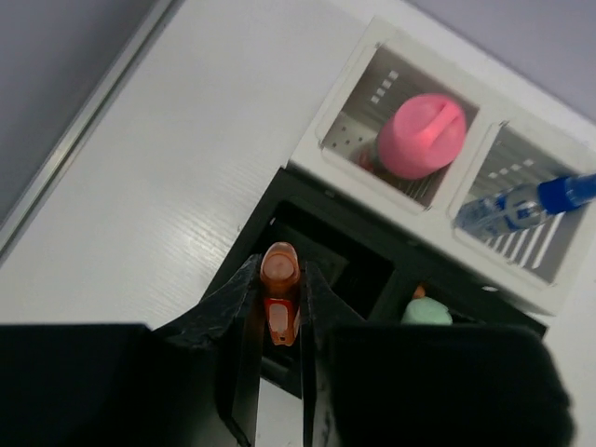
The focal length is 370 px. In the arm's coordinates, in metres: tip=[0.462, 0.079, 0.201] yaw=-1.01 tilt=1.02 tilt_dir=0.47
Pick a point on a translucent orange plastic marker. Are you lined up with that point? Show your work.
Translucent orange plastic marker: at (280, 267)
Spot straight below the gripper: (283, 267)
Offset right in the picture: about -0.003 m
Offset up in the picture: about -0.001 m
Picture right, in the arm's axes = (cos(yaw), sin(yaw)) = (cos(-1.01), sin(-1.01)) = (0.532, -0.847)
Picture up, in the arm's axes = (-sin(yaw), cos(yaw)) = (0.847, 0.532)
Move = offset right * picture right + offset up * picture up = -0.003 * (0.532, -0.847) + (-0.001) * (0.847, 0.532) = (-0.002, 0.002) m
Goal = tip + move = (0.462, 0.079) + (-0.002, 0.002) = (0.460, 0.081) m
Distance to move = sqrt((-0.002)^2 + 0.002^2) = 0.003 m
Lined up (within 0.02 m)? 0.003 < 0.02, so yes
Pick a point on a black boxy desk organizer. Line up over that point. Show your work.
Black boxy desk organizer: at (318, 219)
Spot straight below the gripper: (283, 267)
Offset right in the picture: about 0.026 m
Offset up in the picture: about 0.030 m
Picture right, in the arm's axes = (cos(yaw), sin(yaw)) = (cos(-1.01), sin(-1.01)) = (0.532, -0.847)
Picture up, in the arm's axes = (-sin(yaw), cos(yaw)) = (0.847, 0.532)
Move = offset right * picture right + offset up * picture up = 0.026 * (0.532, -0.847) + 0.030 * (0.847, 0.532) = (0.039, -0.006) m
Goal = tip + move = (0.462, 0.079) + (0.039, -0.006) = (0.501, 0.073) m
Distance to move = sqrt(0.039^2 + (-0.006)^2) = 0.039 m
Lined up already (within 0.02 m)? 0.039 >= 0.02, so no
